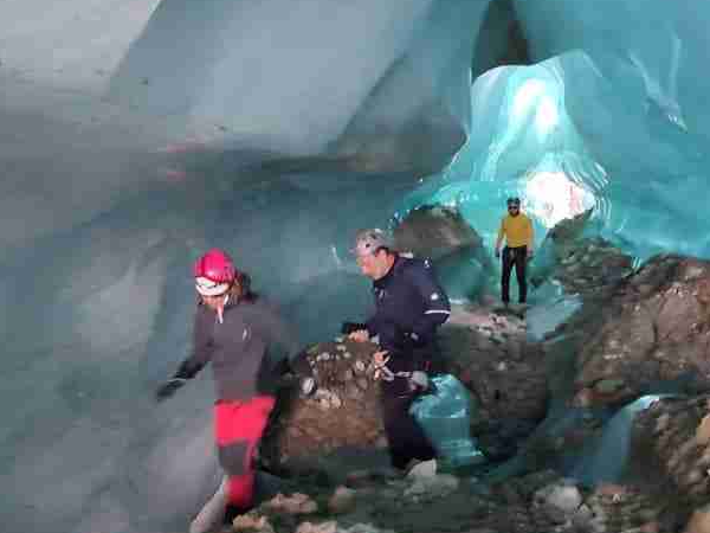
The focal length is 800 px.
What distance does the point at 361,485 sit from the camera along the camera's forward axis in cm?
315

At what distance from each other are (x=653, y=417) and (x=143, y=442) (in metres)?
2.07

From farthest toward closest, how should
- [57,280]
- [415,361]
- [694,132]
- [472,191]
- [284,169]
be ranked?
[472,191] > [694,132] > [284,169] > [415,361] > [57,280]

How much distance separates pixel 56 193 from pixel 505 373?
3.33m

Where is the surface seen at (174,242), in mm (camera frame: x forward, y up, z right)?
(3892, 115, -831)

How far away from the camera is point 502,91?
41.6ft

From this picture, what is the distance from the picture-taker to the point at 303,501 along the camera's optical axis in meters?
2.88

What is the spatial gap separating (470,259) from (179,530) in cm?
679

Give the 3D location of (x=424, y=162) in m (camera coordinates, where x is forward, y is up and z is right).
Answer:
(6.17, 0.80, 0.54)

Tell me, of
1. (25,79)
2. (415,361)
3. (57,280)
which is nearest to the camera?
(25,79)

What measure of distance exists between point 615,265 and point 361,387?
16.5 ft

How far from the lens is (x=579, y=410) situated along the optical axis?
3.95 meters

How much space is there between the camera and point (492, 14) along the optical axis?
7270 mm

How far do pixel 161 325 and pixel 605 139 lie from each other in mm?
7522

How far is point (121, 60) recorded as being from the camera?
2615 millimetres

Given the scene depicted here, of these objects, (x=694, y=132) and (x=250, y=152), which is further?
(x=694, y=132)

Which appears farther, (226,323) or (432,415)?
(432,415)

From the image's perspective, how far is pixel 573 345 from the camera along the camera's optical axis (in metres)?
5.55

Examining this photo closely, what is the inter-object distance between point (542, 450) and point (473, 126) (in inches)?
325

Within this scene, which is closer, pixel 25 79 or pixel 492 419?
pixel 25 79

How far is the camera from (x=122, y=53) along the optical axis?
259 cm

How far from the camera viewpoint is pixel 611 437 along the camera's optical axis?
3.10 m

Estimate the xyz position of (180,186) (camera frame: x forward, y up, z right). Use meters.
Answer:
(3.77, 0.36, -0.78)
